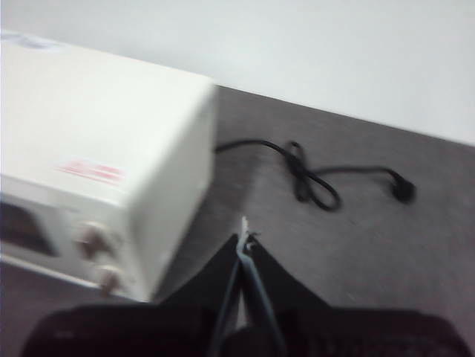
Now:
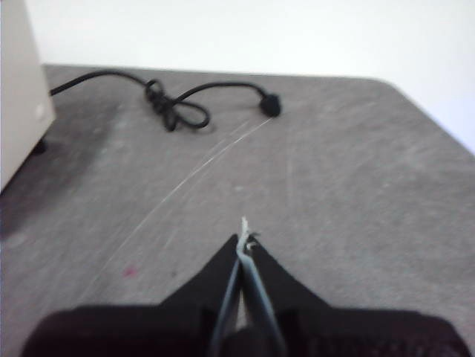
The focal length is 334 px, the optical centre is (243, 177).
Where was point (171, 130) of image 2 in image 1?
[301, 200]
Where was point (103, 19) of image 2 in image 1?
[262, 54]
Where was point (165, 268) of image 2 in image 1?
out of view
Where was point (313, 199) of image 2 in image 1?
hidden
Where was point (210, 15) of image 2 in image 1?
[367, 67]
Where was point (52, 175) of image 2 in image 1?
[200, 234]
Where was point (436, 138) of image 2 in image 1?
out of view
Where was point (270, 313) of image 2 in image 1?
on the gripper
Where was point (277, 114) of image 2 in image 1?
[410, 203]
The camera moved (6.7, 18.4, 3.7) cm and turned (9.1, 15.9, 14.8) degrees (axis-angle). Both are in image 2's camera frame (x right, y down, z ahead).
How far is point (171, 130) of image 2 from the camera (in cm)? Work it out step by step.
Same point in image 1: (301, 200)
Lens distortion: small
Corrected for the turn = (301, 200) rotated by (-9.1, -15.9, -14.8) degrees = (220, 250)
Parallax in y = 250 − 130 = 120 px
Pixels from centre = 250 − 177 = 73 px
Depth = (focal length × move down − pixels from centre × move ahead) / parallax = (334 × 18.4 − 73 × 3.7) / 120 = (6145.6 − 270.1) / 120 = 5875.5 / 120 = 49.0 cm
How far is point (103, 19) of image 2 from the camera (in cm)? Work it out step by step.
Same point in image 1: (262, 54)
Lens distortion: small
Corrected for the turn = (262, 54) rotated by (-9.1, -15.9, -14.8) degrees = (145, 119)
Parallax in y = 119 − 19 = 100 px
Pixels from centre = 119 − 177 = -58 px
Depth = (focal length × move down − pixels from centre × move ahead) / parallax = (334 × 18.4 − (-58) × 3.7) / 100 = (6145.6 − (-214.6)) / 100 = 6360.2 / 100 = 63.6 cm
